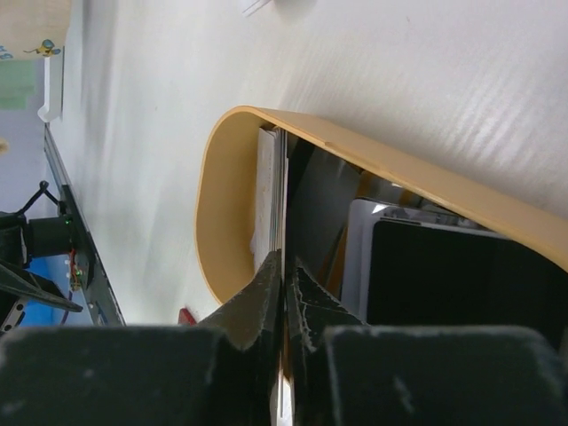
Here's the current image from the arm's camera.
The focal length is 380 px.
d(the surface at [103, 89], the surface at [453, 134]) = 45.5 cm
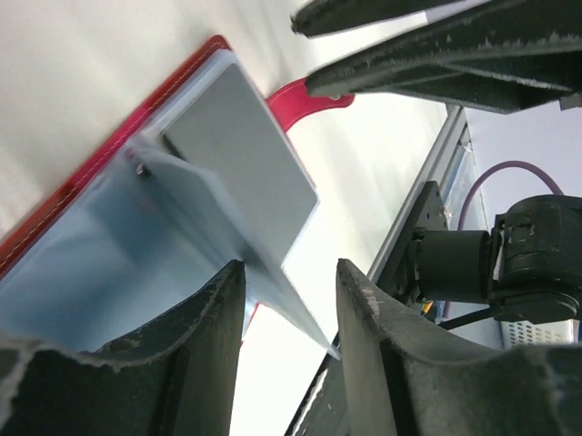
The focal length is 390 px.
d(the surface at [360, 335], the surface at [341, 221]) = 18.1 cm
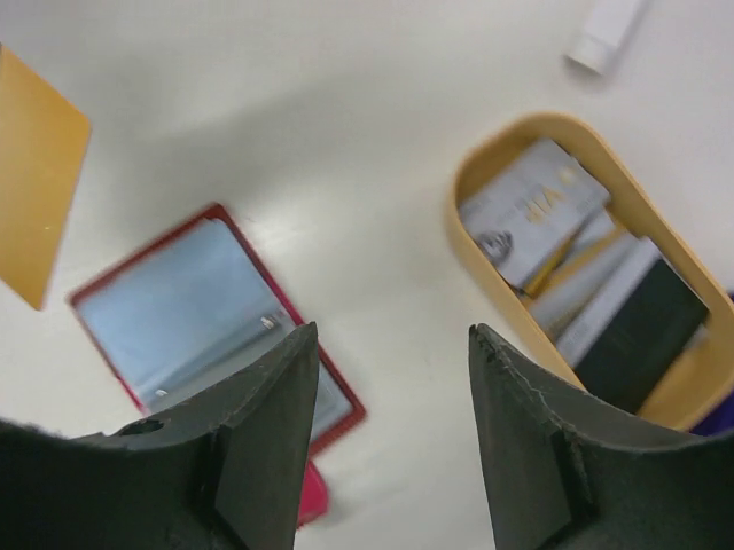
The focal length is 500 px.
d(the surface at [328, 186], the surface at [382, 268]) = 6.3 cm
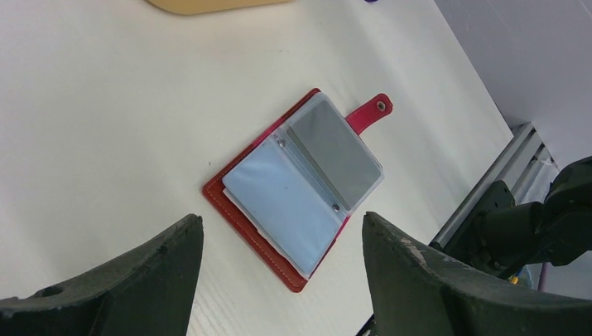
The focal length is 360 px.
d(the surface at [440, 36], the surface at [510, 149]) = 19.7 cm
